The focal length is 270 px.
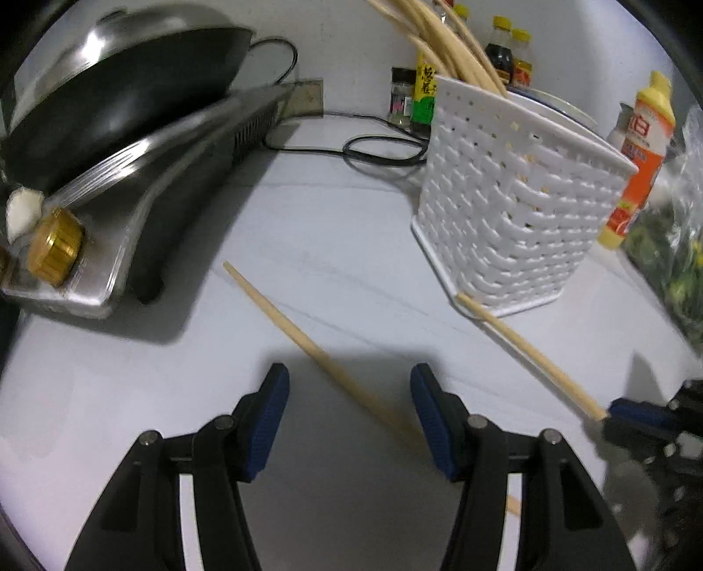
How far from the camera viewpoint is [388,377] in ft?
0.420

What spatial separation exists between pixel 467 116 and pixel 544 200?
0.177 feet

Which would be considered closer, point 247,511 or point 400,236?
point 247,511

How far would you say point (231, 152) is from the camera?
0.704ft

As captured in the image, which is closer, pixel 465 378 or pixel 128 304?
pixel 465 378

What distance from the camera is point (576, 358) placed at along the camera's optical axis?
0.418 ft

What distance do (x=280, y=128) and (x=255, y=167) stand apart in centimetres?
16.5

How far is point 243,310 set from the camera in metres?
0.152

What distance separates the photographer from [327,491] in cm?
9.5

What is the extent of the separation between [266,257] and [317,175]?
125 millimetres

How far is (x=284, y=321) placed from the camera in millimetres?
147

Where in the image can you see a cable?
(378,151)

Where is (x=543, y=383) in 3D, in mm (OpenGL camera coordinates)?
(113, -48, -120)

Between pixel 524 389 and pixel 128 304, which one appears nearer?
pixel 524 389

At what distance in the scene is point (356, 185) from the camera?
0.787ft

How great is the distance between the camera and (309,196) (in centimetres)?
22.7

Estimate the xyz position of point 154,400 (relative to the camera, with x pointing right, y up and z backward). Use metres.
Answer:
(-0.108, -0.056, -0.115)
